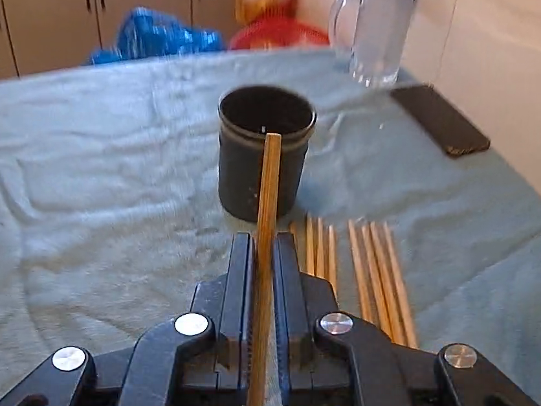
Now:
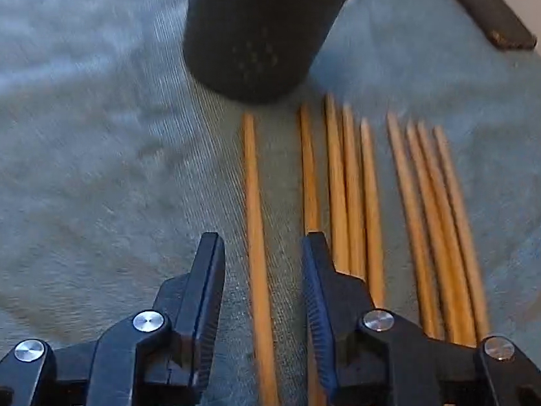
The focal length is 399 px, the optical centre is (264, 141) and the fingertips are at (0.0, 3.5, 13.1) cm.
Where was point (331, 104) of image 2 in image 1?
[309, 219]
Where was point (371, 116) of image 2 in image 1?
[336, 224]
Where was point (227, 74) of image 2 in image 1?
[242, 206]
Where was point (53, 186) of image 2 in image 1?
[148, 269]
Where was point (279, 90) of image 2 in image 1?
[276, 214]
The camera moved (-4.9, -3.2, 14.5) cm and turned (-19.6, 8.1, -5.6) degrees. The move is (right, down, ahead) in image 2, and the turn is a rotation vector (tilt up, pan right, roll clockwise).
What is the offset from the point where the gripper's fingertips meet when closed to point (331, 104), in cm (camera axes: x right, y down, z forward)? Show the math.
Same point in image 1: (309, 219)
Lens distortion: small
Corrected for the turn = (309, 219) rotated by (19.6, -8.1, 5.6) degrees = (251, 82)
Disparity in x = 251 - 331 = -80 px
Pixels from centre = 251 - 264 = -13 px
Depth = (focal length · move right - pixels from centre · move ahead) / disparity = (399 · (-4.9) - (-13) · 14.5) / (-80) = (-1955.1 - (-188.5)) / (-80) = -1766.6 / (-80) = 22.1 cm
Right of the camera = (x - centre x) · depth / focal length = (331 - 264) · 22.1 / 399 = 3.7 cm
Down from the camera = (y - centre y) · depth / focal length = (104 - 141) · 22.1 / 399 = -2.0 cm
Offset = (right, down, depth) - fingertips = (3.7, -2.0, 22.1) - (0.0, 3.5, 13.1) = (3.7, -5.5, 9.0) cm
Between the fingers? no
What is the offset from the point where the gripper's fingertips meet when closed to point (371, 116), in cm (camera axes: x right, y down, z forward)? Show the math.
Same point in image 1: (336, 224)
Lens distortion: small
Corrected for the turn = (336, 224) rotated by (19.6, -8.1, 5.6) degrees = (276, 90)
Disparity in x = 276 - 371 = -95 px
Pixels from centre = 276 - 264 = 12 px
Depth = (focal length · move right - pixels from centre · move ahead) / disparity = (399 · (-4.9) - 12 · 14.5) / (-95) = (-1955.1 - 174) / (-95) = -2129.1 / (-95) = 22.4 cm
Right of the camera ≈ 6.2 cm
Down from the camera ≈ -1.4 cm
Offset = (right, down, depth) - fingertips = (6.2, -1.4, 22.4) - (0.0, 3.5, 13.1) = (6.2, -4.9, 9.3) cm
Between the fingers? no
